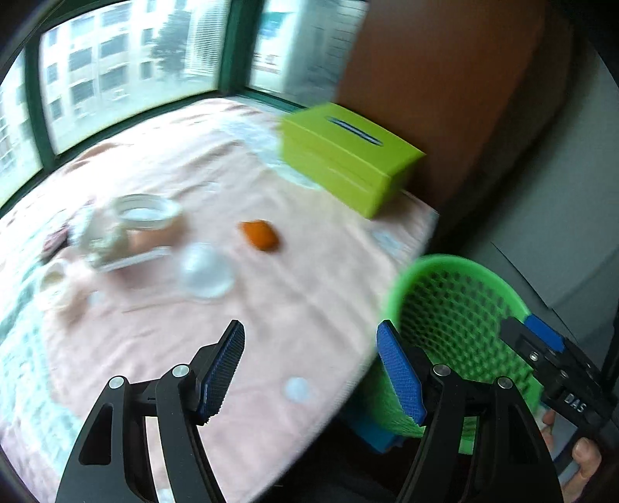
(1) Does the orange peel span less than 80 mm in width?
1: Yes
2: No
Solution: 1
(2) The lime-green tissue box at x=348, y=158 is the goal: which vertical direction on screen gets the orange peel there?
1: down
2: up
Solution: 2
